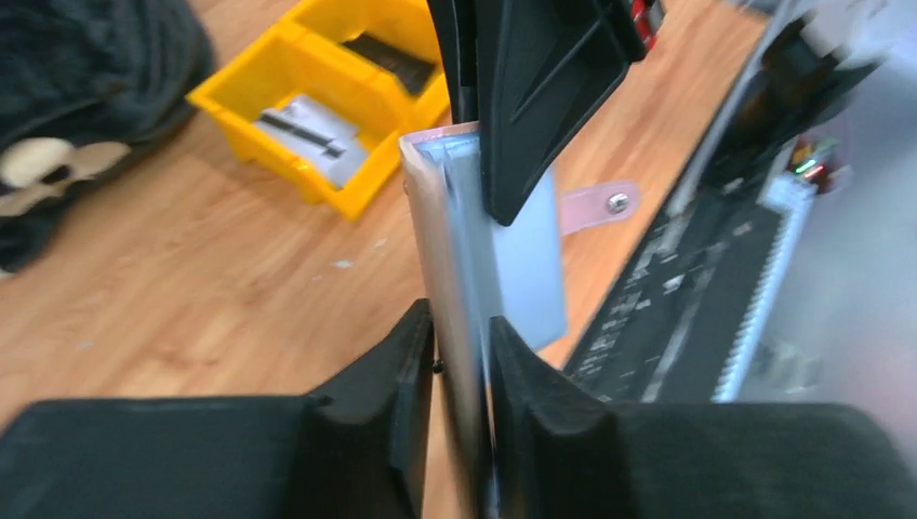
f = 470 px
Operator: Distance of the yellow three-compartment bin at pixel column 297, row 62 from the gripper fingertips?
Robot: around 0.437 m
